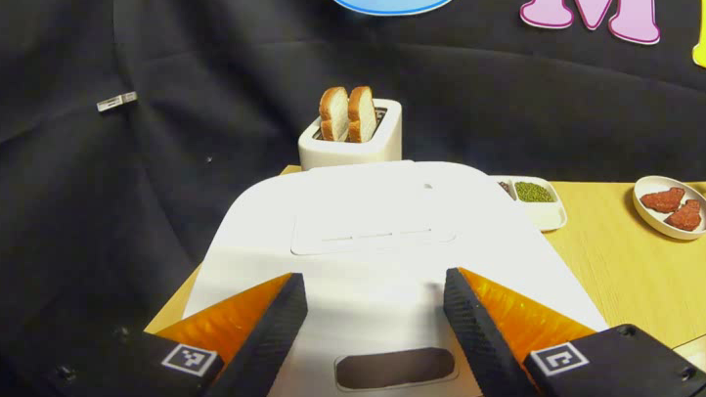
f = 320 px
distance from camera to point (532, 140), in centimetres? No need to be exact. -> 58
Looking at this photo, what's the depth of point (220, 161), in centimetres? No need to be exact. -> 74
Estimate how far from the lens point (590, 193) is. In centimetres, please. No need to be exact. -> 50
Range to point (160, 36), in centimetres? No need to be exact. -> 54
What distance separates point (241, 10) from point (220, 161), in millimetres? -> 417
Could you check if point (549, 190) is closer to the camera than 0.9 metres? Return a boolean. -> True
